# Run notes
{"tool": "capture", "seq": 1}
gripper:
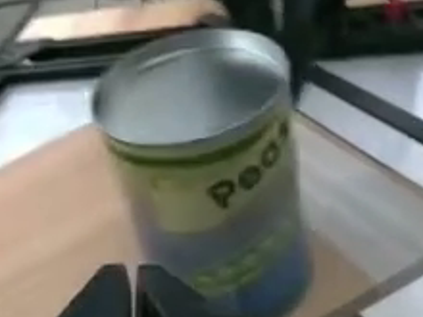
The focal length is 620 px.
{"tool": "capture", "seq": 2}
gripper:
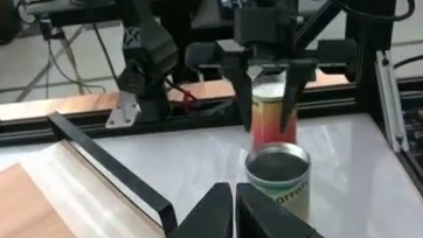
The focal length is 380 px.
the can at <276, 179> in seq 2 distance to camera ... 0.371m.
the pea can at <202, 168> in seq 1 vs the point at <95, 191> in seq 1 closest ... The pea can at <202, 168> in seq 1.
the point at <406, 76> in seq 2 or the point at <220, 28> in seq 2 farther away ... The point at <220, 28> in seq 2.
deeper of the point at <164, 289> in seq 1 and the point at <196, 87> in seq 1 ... The point at <196, 87> in seq 1.
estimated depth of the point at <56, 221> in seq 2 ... 0.286m.
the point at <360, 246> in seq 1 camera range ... 0.275m.
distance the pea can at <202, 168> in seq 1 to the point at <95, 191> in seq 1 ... 0.137m.
